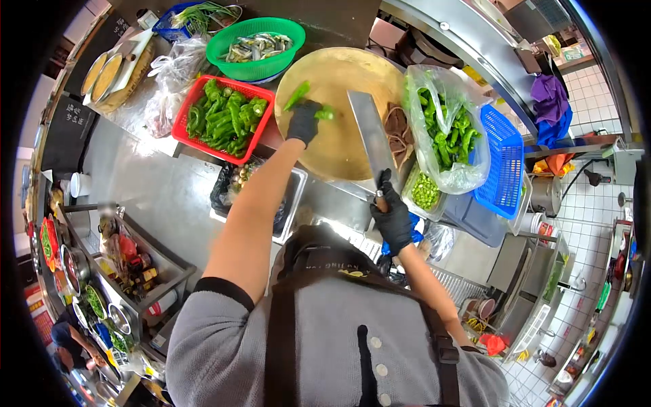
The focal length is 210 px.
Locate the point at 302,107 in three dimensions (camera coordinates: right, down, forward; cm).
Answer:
(-7.2, -24.9, 47.0)

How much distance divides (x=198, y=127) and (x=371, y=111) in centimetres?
52.4

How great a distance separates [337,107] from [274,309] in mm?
514

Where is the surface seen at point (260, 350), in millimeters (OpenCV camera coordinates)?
(-61, 123, 143)

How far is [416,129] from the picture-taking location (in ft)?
1.567

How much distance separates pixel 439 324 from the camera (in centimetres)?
20.7

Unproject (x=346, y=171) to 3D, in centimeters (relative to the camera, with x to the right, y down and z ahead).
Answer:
(4.0, -10.0, 55.8)

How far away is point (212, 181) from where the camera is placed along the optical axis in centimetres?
131.2

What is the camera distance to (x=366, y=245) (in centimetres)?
145.1

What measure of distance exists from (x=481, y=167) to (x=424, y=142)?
0.700 feet

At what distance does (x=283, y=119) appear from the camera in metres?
0.518

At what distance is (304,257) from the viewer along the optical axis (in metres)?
0.513

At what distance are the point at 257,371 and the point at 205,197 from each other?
1.485 m

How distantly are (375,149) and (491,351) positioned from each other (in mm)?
2343

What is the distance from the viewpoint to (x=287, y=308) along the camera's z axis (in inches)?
7.81

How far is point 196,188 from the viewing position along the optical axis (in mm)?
1327

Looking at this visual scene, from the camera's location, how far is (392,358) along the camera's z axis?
15.1 cm

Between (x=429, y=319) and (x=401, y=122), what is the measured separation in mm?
507
